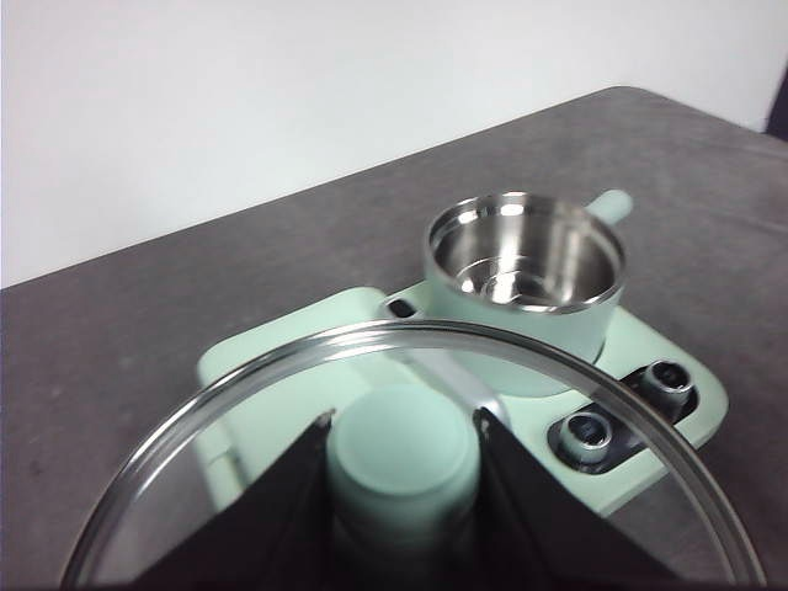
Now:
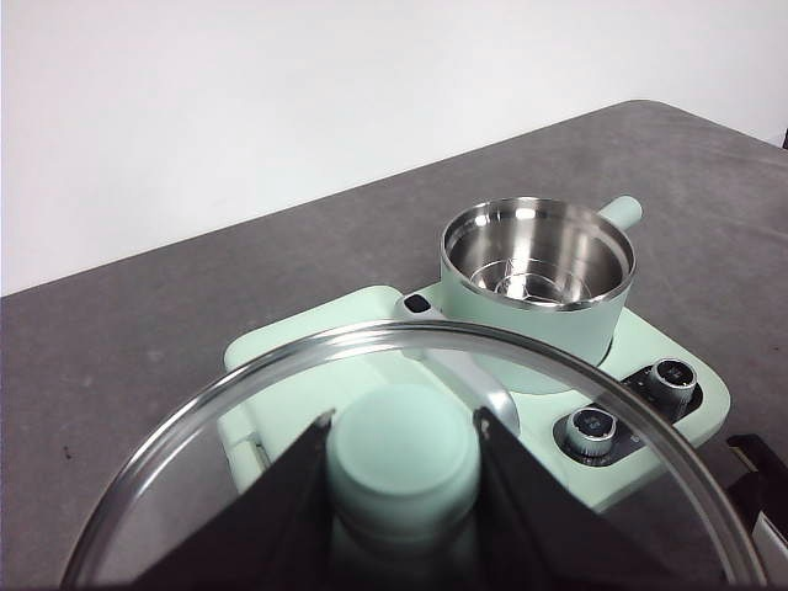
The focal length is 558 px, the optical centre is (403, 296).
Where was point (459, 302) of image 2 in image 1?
[446, 304]
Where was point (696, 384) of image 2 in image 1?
[692, 386]
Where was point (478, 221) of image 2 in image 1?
[463, 218]
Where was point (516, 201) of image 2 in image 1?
[503, 197]
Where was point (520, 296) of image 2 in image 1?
[508, 296]
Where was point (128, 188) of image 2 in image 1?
[95, 186]
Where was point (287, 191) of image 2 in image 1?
[264, 185]
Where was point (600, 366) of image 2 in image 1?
[596, 366]
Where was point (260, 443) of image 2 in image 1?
[238, 459]
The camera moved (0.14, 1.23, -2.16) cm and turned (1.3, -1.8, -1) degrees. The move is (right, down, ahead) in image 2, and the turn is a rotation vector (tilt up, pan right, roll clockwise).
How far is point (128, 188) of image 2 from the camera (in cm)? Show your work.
Match in image 1: (95, 186)
Lens distortion: small
With the camera's turn undone = (95, 186) rotated by (-1.3, 1.8, 1) degrees = (121, 196)
Disparity in y = 196 − 188 = 8 px, too small to triangulate
Estimated depth ≈ 66.7 cm
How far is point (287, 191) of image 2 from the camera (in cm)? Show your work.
Match in image 1: (264, 185)
Lens distortion: small
With the camera's turn undone = (264, 185) rotated by (-1.3, 1.8, 1) degrees = (285, 197)
Disparity in y = 197 − 191 = 6 px, too small to triangulate
Estimated depth ≈ 78.6 cm
